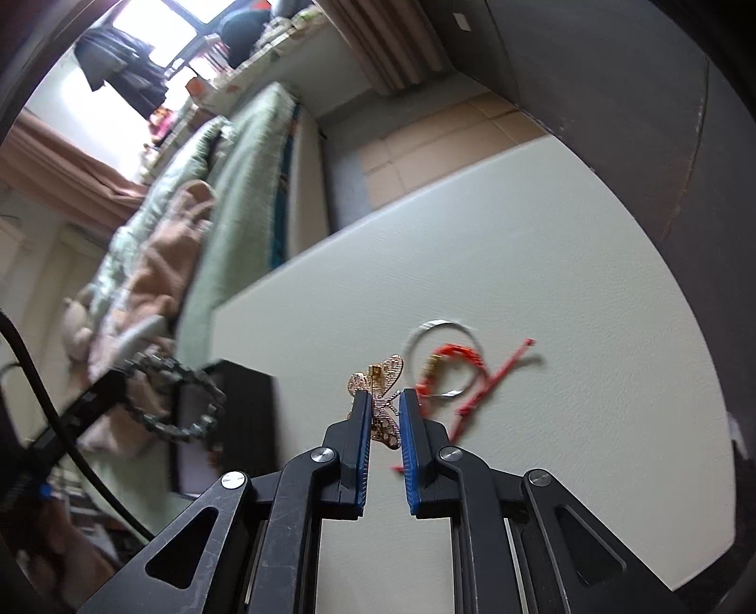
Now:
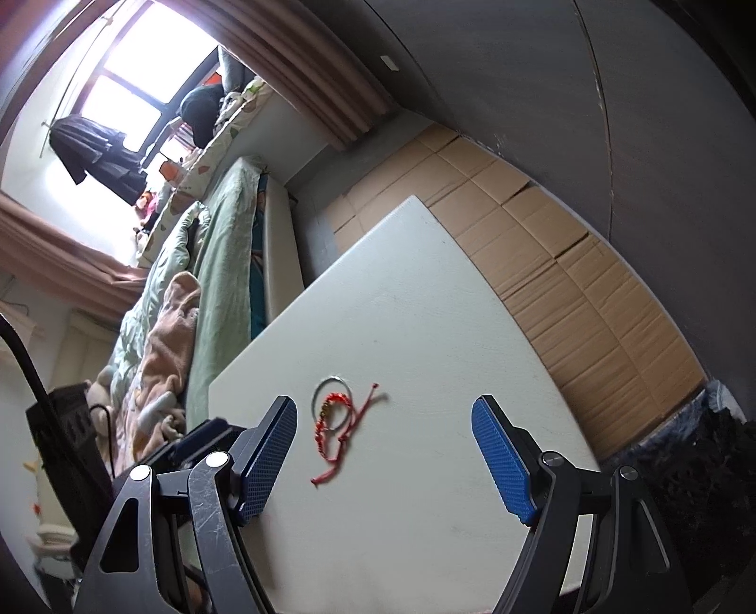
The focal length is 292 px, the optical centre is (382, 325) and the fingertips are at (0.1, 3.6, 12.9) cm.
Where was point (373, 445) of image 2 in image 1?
[519, 423]
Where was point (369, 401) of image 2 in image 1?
[515, 362]
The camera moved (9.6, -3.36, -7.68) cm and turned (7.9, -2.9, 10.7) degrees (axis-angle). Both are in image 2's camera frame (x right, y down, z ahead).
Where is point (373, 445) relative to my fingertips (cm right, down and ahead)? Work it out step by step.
Same point in image 1: (519, 423)
Lens distortion: large, but it has little effect on this depth
Without the rotation = (519, 423) rotated by (-7.9, 2.9, -10.7) degrees = (567, 442)
Parallax in x = 567 - 373 = 194 px
Pixels from centre = 567 - 382 = 185 px
Depth = (focal length * move right - pixels from centre * move ahead) / parallax = (292 * 9.6 - 185 * (-7.68)) / 194 = (2803.2 - (-1420.8)) / 194 = 4224 / 194 = 21.8 cm
Right of the camera: about -0.7 cm
Down from the camera: about 9.6 cm
Offset = (right, down, depth) - fingertips = (-0.7, 9.6, 21.8) - (0.1, 3.6, 12.9) = (-0.8, 6.0, 8.9) cm
Would closing now pinch that exact spot? no
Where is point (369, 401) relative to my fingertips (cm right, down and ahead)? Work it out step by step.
Same point in image 1: (515, 362)
Lens distortion: small
Without the rotation = (515, 362) rotated by (-7.9, 2.9, -10.7) degrees = (545, 377)
Parallax in x = 545 - 369 = 176 px
Pixels from centre = 545 - 382 = 163 px
Depth = (focal length * move right - pixels from centre * move ahead) / parallax = (292 * 9.6 - 163 * (-7.68)) / 176 = (2803.2 - (-1251.84)) / 176 = 4055.04 / 176 = 23.0 cm
Right of the camera = (x - centre x) * depth / focal length = (369 - 382) * 23.0 / 292 = -1.0 cm
Down from the camera = (y - centre y) * depth / focal length = (401 - 325) * 23.0 / 292 = 6.0 cm
Offset = (right, down, depth) - fingertips = (-1.0, 6.0, 23.0) - (0.1, 3.6, 12.9) = (-1.1, 2.4, 10.1) cm
Would closing now pinch that exact spot? no
